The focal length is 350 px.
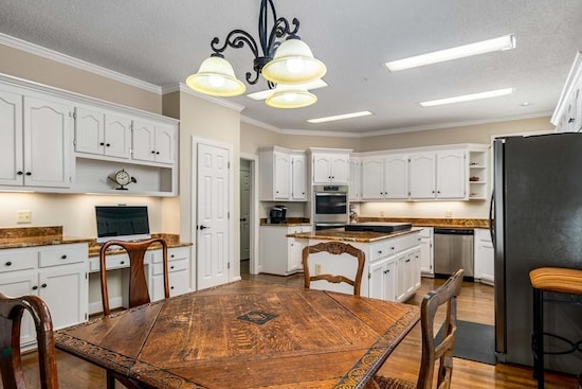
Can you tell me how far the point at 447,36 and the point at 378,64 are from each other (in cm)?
77

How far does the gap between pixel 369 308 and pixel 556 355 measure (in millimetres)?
1961

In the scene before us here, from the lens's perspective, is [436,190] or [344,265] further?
[436,190]

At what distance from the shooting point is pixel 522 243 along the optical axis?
269cm

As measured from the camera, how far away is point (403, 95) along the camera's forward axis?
192 inches

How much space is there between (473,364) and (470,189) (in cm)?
417

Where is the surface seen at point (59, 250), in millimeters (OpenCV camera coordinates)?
(-2023, 493, 3035)

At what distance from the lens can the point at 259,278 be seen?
233 inches

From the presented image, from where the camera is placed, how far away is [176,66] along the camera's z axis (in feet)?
12.7

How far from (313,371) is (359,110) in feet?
16.7

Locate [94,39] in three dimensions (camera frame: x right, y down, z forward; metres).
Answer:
(-1.82, -1.42, 3.28)

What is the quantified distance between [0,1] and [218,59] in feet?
6.87

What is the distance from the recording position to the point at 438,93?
4.79 metres

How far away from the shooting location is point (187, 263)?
4.24 m

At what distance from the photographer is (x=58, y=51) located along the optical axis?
3516 mm

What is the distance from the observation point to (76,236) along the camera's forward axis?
146 inches

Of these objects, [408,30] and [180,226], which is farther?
[180,226]

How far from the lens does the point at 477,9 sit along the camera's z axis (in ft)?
9.04

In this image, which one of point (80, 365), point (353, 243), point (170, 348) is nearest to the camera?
point (170, 348)

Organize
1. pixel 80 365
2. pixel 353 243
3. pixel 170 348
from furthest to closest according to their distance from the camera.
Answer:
pixel 353 243, pixel 80 365, pixel 170 348

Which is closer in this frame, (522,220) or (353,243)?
(522,220)

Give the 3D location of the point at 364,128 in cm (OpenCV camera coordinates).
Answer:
(147, -130, 699)

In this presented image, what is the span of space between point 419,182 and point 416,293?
7.53ft
